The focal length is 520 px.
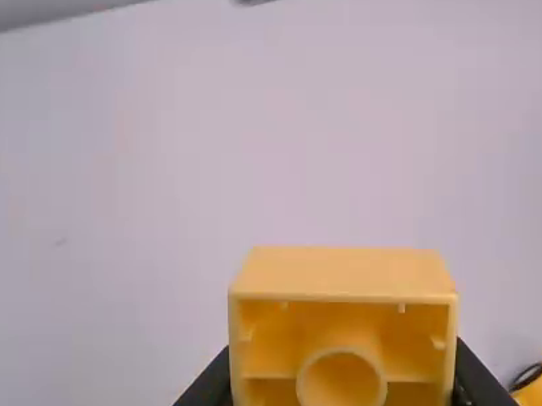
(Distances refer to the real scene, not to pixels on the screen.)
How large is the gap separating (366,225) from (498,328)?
0.383 ft

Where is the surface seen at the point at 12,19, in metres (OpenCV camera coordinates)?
(-0.204, -0.147, 0.435)

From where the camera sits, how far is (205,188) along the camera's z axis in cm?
37.3

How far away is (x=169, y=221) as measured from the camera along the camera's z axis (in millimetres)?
359

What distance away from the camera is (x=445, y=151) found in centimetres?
41.4

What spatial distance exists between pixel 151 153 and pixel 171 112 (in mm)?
39

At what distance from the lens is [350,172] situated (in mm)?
394

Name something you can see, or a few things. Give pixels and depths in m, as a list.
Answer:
- yellow block (341, 314): 0.082 m

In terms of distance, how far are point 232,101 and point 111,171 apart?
10.5 cm

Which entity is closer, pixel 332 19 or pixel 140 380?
pixel 140 380

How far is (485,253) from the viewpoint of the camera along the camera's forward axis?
37.5 cm

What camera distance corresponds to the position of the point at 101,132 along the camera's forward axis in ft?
1.259

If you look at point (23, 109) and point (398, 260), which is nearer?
point (398, 260)

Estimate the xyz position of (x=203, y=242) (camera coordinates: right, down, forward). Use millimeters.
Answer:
(-44, 26, 355)

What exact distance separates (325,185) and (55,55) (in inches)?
8.93

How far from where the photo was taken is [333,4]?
0.476 m

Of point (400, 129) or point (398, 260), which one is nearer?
point (398, 260)

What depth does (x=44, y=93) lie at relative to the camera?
393 mm
